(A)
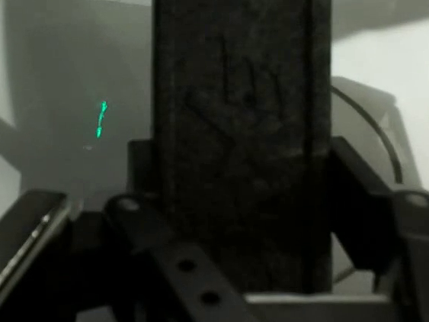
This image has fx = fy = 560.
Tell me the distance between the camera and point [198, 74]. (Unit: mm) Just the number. 159
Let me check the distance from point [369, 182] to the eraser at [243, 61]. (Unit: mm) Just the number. 47
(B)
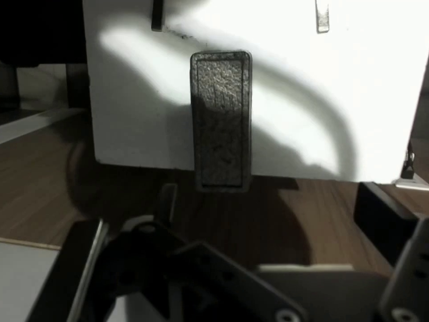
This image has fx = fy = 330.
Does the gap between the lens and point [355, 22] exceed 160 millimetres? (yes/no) Yes.
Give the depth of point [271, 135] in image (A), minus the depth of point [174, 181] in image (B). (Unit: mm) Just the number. -538
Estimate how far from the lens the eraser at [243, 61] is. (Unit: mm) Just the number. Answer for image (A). 160
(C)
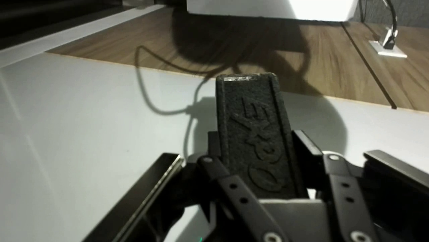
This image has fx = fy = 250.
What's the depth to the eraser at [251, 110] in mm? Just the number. 172
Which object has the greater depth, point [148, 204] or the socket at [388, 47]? socket at [388, 47]
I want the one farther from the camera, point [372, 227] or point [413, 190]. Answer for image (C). point [413, 190]
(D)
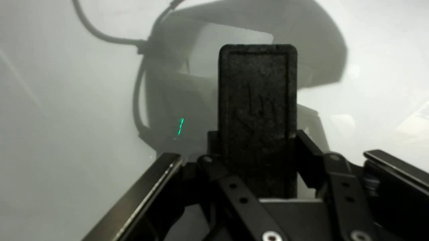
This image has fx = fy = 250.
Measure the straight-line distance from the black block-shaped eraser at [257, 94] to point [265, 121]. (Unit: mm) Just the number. 19
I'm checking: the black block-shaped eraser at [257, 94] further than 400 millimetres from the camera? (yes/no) No.
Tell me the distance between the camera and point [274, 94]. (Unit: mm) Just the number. 161
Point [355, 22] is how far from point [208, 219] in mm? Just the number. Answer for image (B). 377
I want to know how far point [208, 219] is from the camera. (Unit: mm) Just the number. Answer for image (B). 557
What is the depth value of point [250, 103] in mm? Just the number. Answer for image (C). 176
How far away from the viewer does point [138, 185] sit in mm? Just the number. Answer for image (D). 101
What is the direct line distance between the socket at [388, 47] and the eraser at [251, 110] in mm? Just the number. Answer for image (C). 926
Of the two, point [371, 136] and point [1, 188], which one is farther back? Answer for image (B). point [1, 188]
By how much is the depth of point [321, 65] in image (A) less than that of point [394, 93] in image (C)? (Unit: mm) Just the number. 420
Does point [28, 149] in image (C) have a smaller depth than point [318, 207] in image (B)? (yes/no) Yes.
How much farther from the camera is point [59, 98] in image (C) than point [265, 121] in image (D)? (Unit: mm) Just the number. 361
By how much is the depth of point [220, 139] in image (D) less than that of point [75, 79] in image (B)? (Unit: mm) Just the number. 1159
